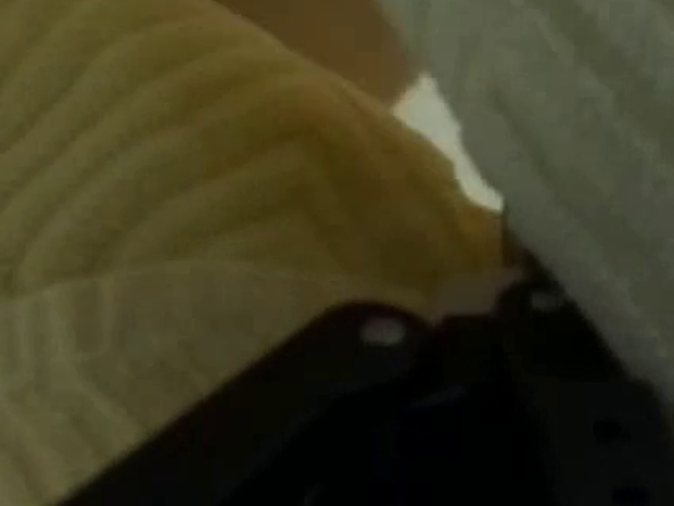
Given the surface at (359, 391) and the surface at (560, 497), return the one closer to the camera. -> the surface at (560, 497)
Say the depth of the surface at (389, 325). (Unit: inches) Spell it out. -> five inches
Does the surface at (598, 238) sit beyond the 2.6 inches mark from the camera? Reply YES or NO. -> YES
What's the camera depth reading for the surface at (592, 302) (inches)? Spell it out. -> five inches
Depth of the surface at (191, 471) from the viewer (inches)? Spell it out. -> four inches
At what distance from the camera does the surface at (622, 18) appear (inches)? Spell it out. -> four inches
